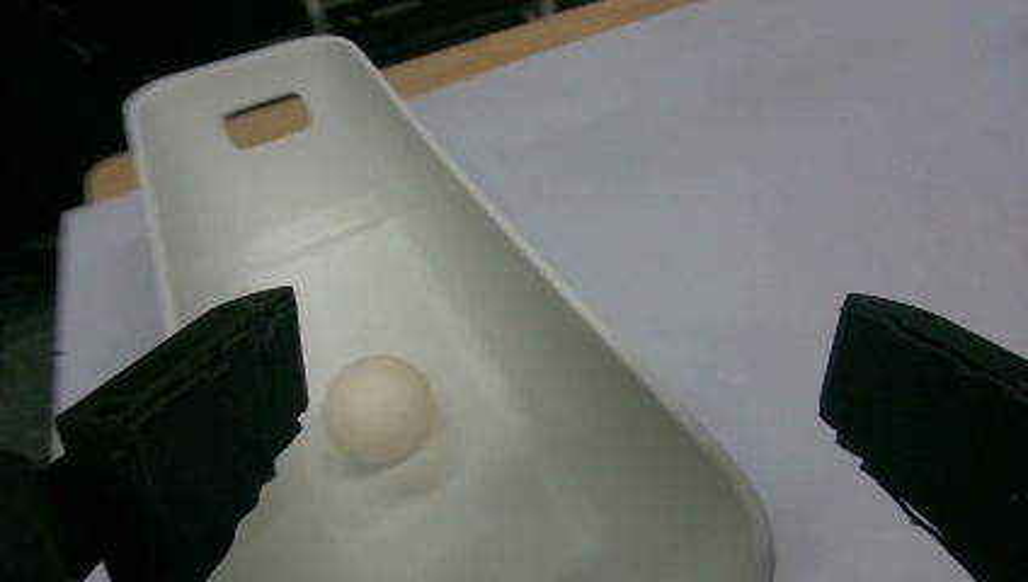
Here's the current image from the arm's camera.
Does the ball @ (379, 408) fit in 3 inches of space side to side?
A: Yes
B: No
A
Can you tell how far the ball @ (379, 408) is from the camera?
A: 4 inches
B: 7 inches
B
